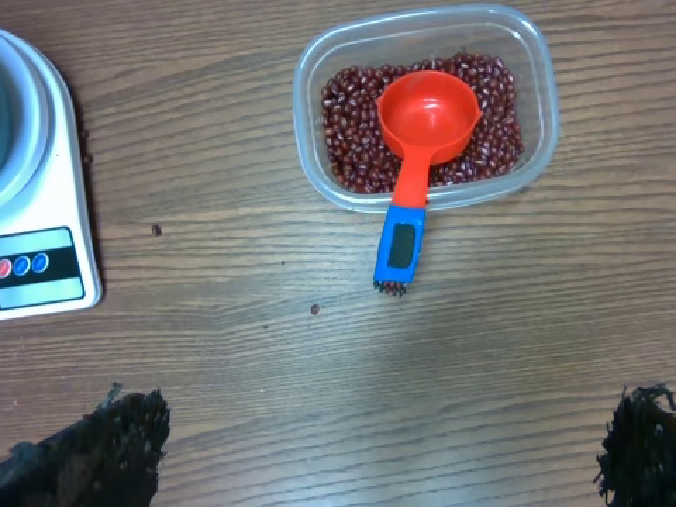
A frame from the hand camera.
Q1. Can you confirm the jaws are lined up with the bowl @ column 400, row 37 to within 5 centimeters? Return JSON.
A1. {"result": false}

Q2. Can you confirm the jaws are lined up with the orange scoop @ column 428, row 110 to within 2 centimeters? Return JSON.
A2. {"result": false}

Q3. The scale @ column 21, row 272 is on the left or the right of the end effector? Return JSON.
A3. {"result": "left"}

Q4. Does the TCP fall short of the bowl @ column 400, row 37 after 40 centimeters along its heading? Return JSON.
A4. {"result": false}

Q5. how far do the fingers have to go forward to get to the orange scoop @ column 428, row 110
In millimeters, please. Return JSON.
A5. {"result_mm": 254}

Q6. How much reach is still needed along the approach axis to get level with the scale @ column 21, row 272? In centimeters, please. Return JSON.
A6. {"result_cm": 22.8}

